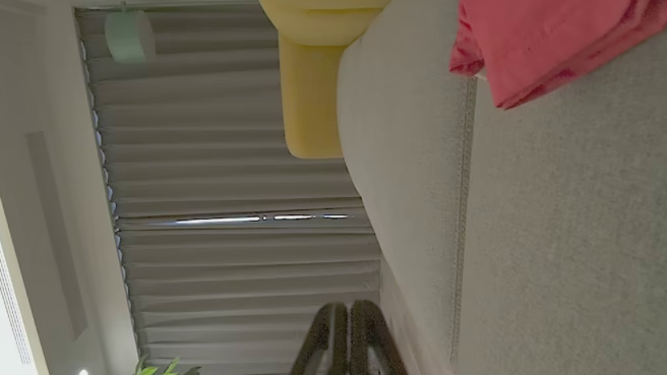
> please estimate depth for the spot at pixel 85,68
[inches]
around 140.1 inches
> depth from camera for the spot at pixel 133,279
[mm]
around 3897 millimetres
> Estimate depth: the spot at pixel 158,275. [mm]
around 3891 millimetres
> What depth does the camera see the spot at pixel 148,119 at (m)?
around 3.653 metres
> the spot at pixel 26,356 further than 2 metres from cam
yes
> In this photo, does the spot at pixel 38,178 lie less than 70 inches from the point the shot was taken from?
no
